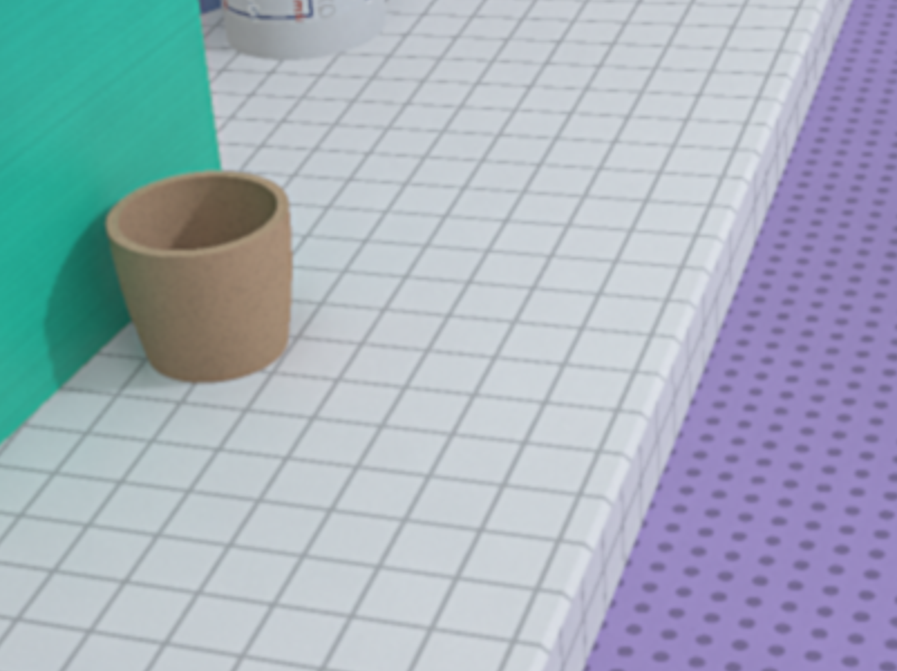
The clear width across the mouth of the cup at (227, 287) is 45 millimeters.
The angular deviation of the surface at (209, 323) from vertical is 7 degrees.
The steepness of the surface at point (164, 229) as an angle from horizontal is 86 degrees.
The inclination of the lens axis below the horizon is 31 degrees.
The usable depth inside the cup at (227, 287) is 41 millimeters.
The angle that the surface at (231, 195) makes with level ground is 88 degrees.
